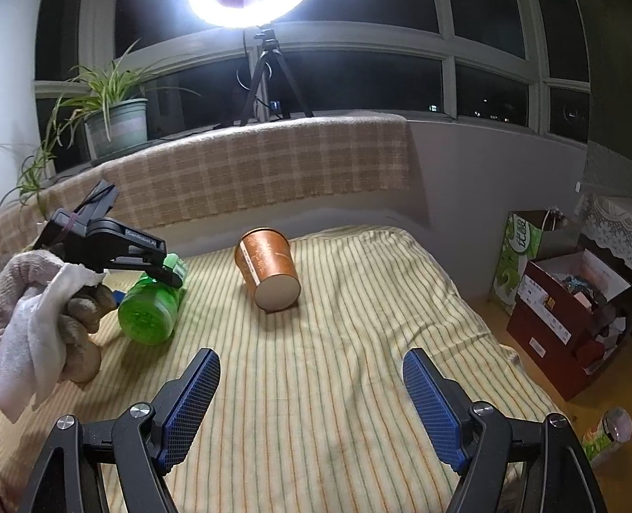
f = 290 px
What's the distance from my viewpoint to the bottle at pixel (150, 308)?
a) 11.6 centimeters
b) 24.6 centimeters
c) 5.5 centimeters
b
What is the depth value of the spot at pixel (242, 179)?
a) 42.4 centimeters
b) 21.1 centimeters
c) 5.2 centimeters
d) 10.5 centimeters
a
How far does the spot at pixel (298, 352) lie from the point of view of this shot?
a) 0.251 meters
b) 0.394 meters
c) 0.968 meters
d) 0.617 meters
a
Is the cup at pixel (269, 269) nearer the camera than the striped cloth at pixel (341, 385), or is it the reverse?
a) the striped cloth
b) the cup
a
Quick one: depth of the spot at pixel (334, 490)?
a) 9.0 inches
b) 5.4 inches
b
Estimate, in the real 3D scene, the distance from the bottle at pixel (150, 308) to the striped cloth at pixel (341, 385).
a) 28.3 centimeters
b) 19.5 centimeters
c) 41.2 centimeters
b
